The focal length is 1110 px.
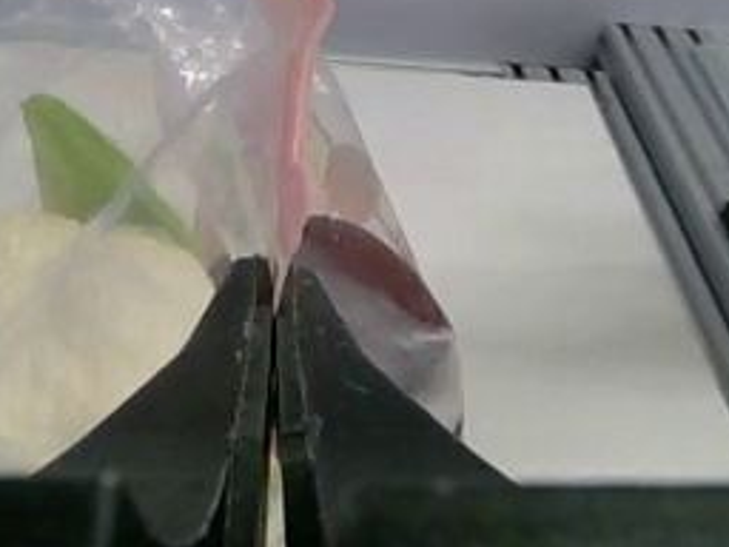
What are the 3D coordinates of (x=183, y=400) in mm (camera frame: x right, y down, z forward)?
(-16, 11, 98)

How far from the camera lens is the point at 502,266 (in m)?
0.674

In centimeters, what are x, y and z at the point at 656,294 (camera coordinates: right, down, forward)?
(17.5, 1.2, 68.5)

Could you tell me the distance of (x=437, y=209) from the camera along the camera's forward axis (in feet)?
2.299

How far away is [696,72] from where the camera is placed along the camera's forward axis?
33.92 inches

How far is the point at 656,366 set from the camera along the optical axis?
64.3 centimetres

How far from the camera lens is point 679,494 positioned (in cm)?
3.5

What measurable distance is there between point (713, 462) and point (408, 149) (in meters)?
0.271

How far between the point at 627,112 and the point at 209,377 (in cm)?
77.1

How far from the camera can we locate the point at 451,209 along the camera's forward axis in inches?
27.68

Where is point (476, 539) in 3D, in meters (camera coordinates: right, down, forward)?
(0.003, 0.008, 0.034)

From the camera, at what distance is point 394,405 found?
9.8 centimetres

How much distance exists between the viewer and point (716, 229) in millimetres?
726

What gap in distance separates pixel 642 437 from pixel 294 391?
1.745ft

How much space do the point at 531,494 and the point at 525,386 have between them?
1.924ft

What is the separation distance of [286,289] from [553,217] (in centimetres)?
59.7

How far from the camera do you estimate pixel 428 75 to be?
79.8 centimetres
